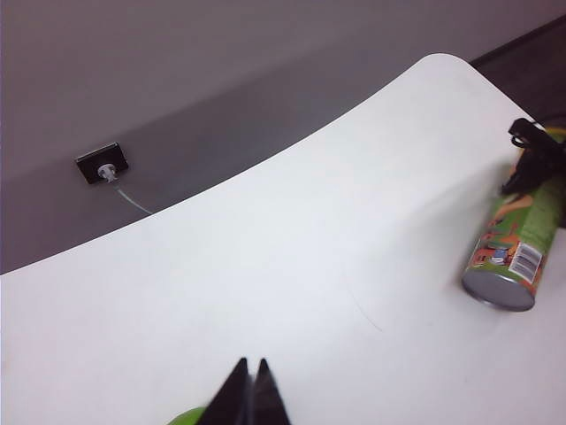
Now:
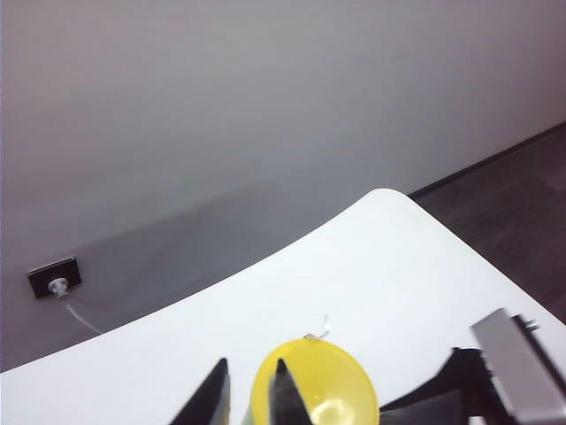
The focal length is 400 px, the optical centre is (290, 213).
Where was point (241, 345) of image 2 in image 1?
[275, 230]
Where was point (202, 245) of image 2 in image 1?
[242, 127]
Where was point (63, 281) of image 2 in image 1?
[110, 166]
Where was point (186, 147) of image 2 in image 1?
[212, 16]
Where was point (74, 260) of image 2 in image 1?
[117, 146]
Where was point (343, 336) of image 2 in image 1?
[380, 220]
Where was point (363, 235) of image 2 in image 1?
[408, 112]
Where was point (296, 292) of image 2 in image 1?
[331, 177]
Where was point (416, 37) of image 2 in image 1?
out of view
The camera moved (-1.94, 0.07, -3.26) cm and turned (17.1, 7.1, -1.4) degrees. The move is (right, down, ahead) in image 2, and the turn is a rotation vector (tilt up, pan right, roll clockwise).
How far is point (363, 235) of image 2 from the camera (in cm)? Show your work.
Same point in image 1: (408, 112)
Lens distortion: small
Without the rotation = (408, 112) rotated by (-17.1, -7.1, 1.4) degrees = (354, 237)
Shift in x = 354 − 363 = -9 px, too small to triangulate
Estimated depth ≈ 61.6 cm
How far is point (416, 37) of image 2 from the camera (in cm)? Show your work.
Same point in image 1: out of view, so can't triangulate
Estimated depth ≈ 102.9 cm
